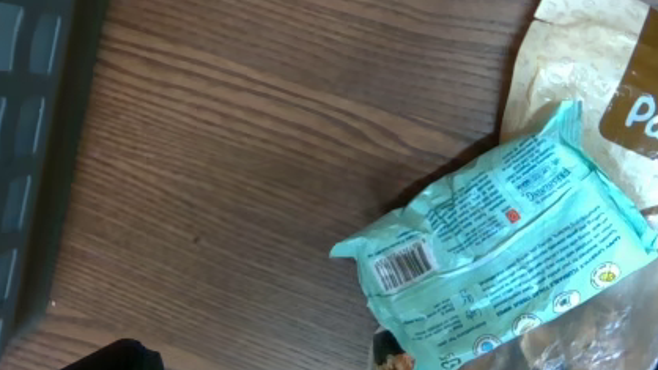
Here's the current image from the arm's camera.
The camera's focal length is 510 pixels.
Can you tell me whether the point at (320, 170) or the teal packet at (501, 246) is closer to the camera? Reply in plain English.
Looking at the point at (320, 170) and the teal packet at (501, 246), what sits nearer the lens is the teal packet at (501, 246).
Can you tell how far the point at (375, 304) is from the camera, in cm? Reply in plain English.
In this image, the depth of the point at (375, 304) is roughly 22.8 cm.
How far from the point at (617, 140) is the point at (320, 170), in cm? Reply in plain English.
The estimated distance from the point at (617, 140) to the point at (320, 170) is 14.3 cm.
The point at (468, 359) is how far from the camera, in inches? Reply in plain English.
The point at (468, 359) lies at roughly 8.4 in from the camera.
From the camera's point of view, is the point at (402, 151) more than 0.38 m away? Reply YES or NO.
NO
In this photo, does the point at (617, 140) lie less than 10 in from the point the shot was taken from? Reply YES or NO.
YES
